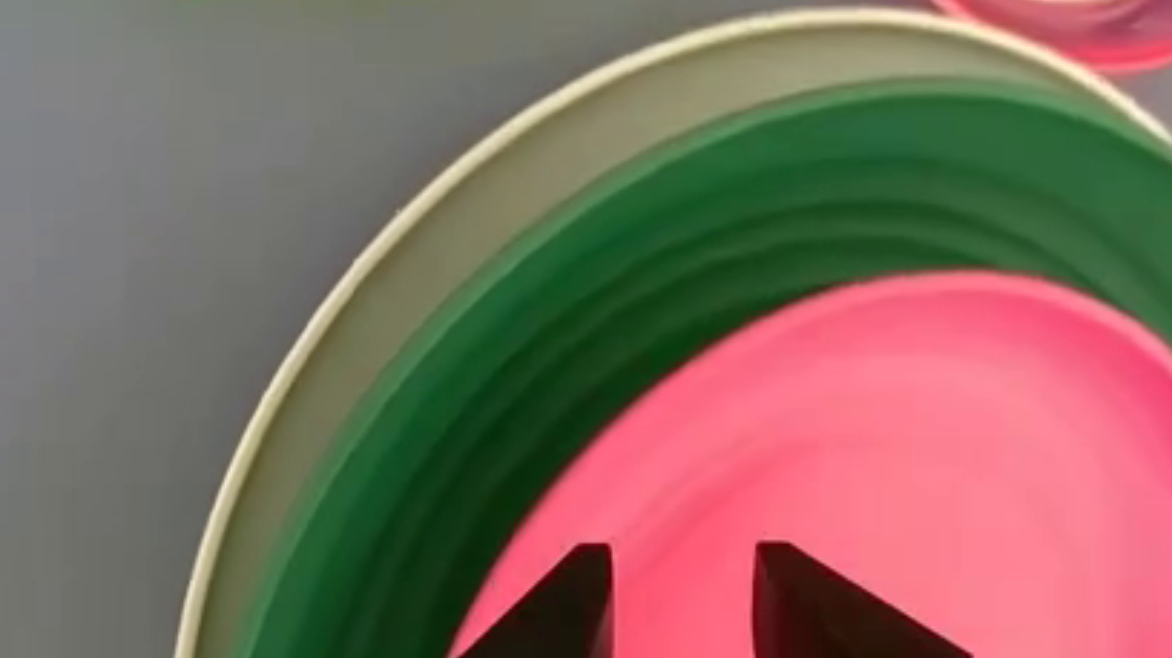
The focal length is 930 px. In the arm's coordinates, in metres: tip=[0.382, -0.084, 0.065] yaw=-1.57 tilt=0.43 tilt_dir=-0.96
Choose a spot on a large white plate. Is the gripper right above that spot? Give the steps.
Large white plate: pixel (751, 61)
Spot straight below the gripper: (566, 512)
Offset right in the picture ≈ 0.036 m
Offset up in the picture ≈ 0.074 m
Picture right, in the arm's axes = (cos(yaw), sin(yaw)) = (cos(-1.57), sin(-1.57)) = (0.001, -1.000)
Picture up, in the arm's axes = (-sin(yaw), cos(yaw)) = (1.000, 0.001)
Move = offset right · picture right + offset up · picture up = 0.036 · (0.001, -1.000) + 0.074 · (1.000, 0.001) = (0.074, -0.036) m
Goal = tip + move = (0.382, -0.084) + (0.074, -0.036) = (0.456, -0.120) m
Distance to move = √(0.074² + (-0.036)²) = 0.082 m
Lined up (within 0.02 m)? 0.082 ≥ 0.02, so no
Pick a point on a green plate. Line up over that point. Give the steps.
Green plate: pixel (854, 182)
Spot straight below the gripper: (566, 512)
Offset right in the picture ≈ 0.052 m
Offset up in the picture ≈ 0.053 m
Picture right, in the arm's axes = (cos(yaw), sin(yaw)) = (cos(-1.57), sin(-1.57)) = (0.001, -1.000)
Picture up, in the arm's axes = (-sin(yaw), cos(yaw)) = (1.000, 0.001)
Move = offset right · picture right + offset up · picture up = 0.052 · (0.001, -1.000) + 0.053 · (1.000, 0.001) = (0.053, -0.052) m
Goal = tip + move = (0.382, -0.084) + (0.053, -0.052) = (0.435, -0.136) m
Distance to move = √(0.053² + (-0.052)²) = 0.074 m
Lined up before the move (within 0.02 m)? 0.074 ≥ 0.02, so no
